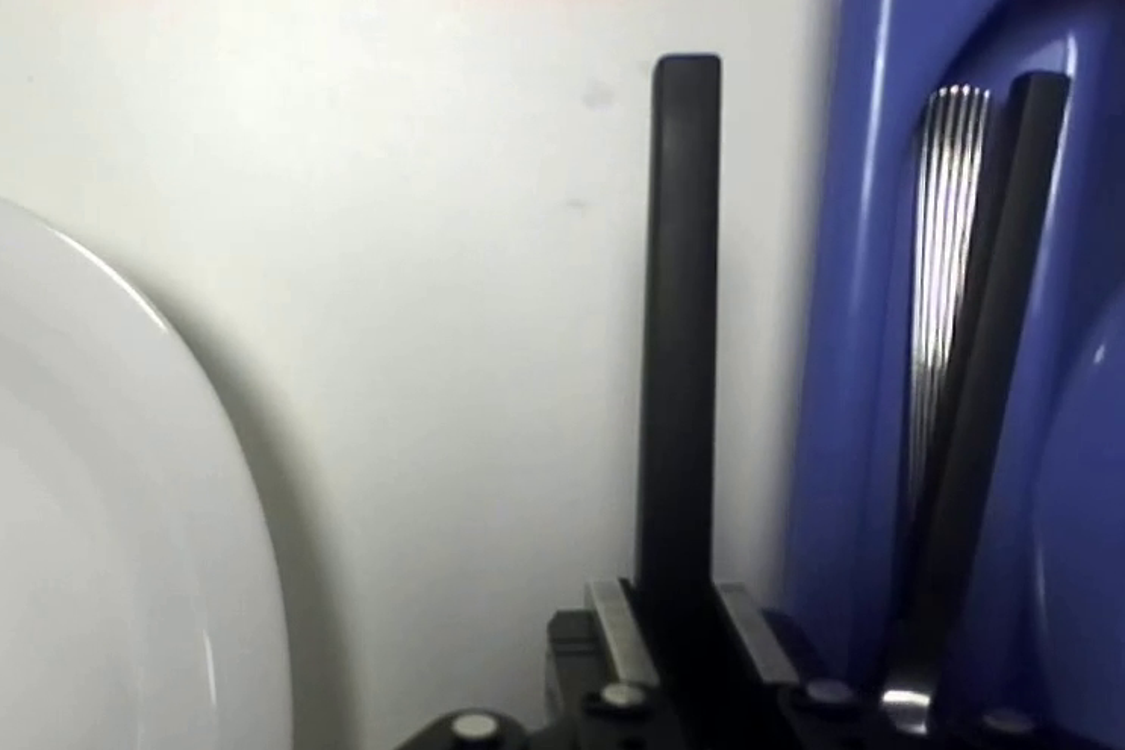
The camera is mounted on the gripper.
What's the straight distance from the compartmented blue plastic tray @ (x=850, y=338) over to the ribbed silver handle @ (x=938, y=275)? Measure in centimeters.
4.8 cm
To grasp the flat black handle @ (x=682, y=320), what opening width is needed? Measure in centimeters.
1.2 cm
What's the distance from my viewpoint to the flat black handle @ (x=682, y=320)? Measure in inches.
6.5 in
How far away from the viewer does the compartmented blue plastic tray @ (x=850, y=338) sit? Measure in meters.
0.184 m
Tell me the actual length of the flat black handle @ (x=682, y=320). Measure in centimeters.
9.0 cm
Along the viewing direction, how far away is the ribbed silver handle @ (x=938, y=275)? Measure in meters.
0.216 m
